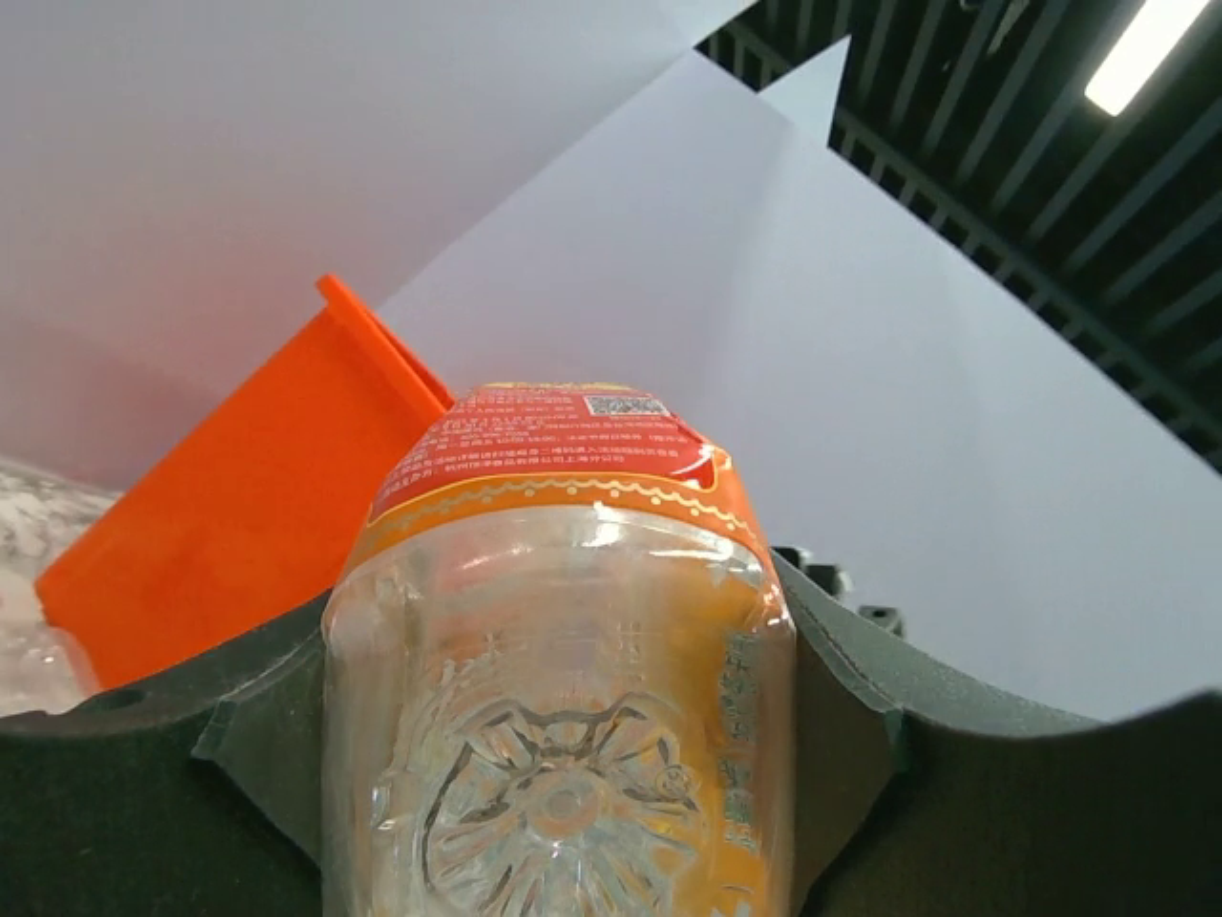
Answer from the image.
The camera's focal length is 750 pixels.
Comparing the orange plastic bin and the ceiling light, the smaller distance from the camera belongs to the orange plastic bin.
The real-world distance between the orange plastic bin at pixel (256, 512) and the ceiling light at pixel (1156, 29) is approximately 200.7 centimeters.
